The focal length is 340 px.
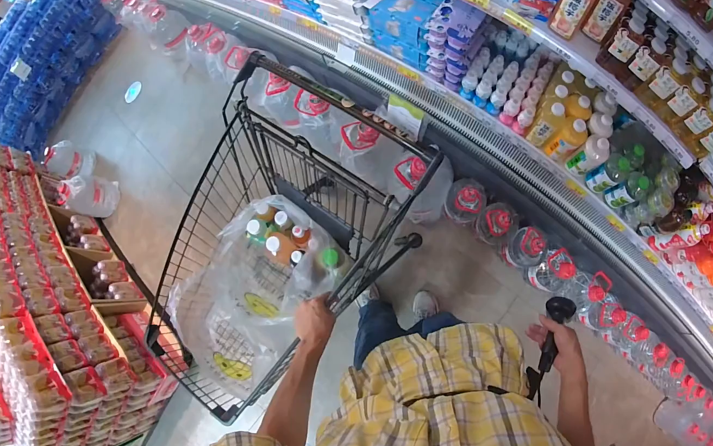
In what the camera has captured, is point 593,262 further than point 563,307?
Yes

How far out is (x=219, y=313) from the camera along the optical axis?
104.3cm

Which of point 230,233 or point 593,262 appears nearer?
point 230,233

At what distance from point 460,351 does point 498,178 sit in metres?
0.79

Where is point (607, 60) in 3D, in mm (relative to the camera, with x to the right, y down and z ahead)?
(631, -424, 596)

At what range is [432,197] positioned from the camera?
1245mm

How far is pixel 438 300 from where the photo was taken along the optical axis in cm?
134.2

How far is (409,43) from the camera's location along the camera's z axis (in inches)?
39.17

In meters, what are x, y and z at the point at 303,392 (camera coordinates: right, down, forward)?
(-0.091, 0.279, 0.498)

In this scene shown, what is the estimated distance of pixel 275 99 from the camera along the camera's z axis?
4.070 ft

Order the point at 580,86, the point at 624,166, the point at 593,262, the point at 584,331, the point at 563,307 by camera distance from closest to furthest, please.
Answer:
1. the point at 563,307
2. the point at 624,166
3. the point at 580,86
4. the point at 593,262
5. the point at 584,331

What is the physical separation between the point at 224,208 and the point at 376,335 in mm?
518

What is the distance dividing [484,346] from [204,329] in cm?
86.8

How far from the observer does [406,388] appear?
0.45 metres

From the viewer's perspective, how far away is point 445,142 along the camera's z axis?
1175 mm

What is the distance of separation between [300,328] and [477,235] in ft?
2.95

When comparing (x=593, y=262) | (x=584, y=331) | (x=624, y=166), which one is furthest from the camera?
(x=584, y=331)

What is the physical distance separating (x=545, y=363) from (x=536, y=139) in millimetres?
743

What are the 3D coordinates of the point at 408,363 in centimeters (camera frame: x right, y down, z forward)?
(8.5, 23.8, 52.7)

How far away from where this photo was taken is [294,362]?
1.787 ft

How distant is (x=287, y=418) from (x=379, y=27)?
3.704ft

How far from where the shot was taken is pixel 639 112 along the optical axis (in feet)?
1.98

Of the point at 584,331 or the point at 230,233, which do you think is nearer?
the point at 230,233
